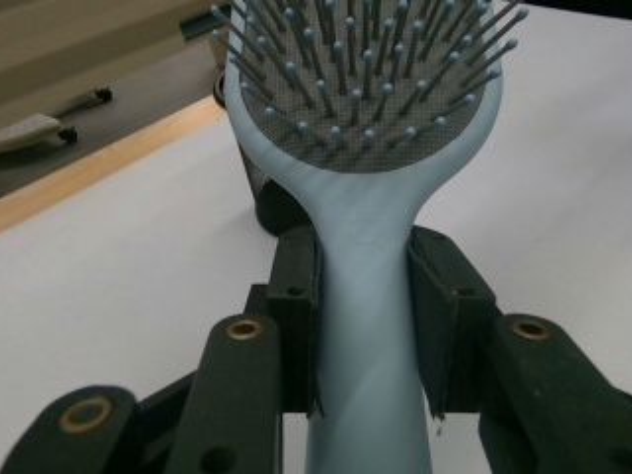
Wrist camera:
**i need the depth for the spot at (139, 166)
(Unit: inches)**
14.8in

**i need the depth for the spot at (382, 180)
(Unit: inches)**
3.4in

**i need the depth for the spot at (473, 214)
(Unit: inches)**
11.0in

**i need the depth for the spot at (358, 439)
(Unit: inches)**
3.0in

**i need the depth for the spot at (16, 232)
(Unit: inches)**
13.1in

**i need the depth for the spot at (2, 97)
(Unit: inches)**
44.8in

